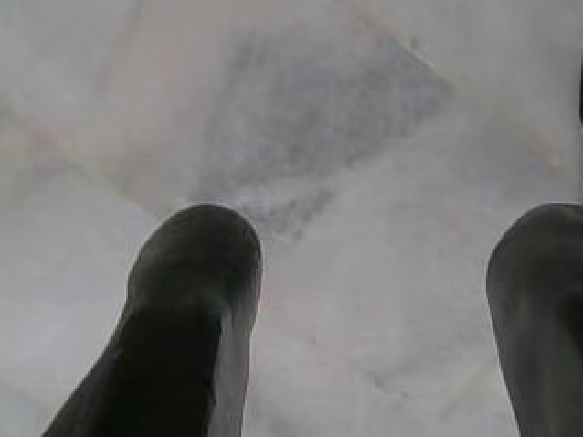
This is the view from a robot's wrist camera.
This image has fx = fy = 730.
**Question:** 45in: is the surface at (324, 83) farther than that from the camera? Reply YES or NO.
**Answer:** NO.

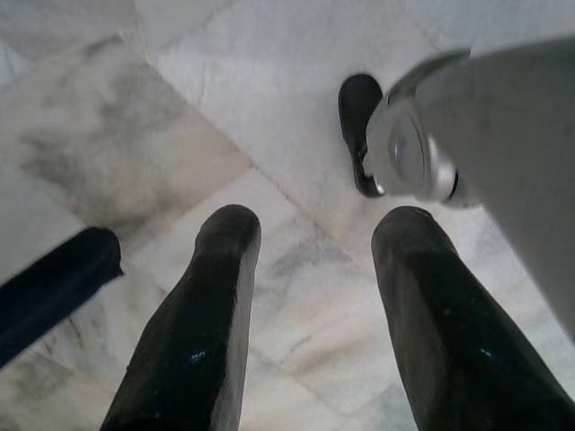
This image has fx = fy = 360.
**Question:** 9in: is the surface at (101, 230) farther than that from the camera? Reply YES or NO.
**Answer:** YES.

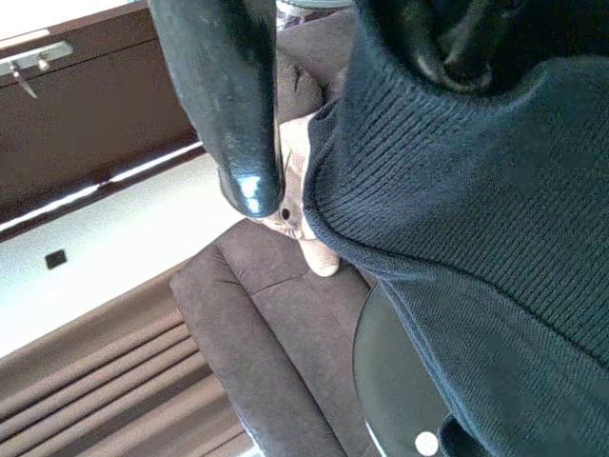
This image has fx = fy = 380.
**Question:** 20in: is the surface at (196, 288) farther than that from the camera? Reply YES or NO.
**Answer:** YES.

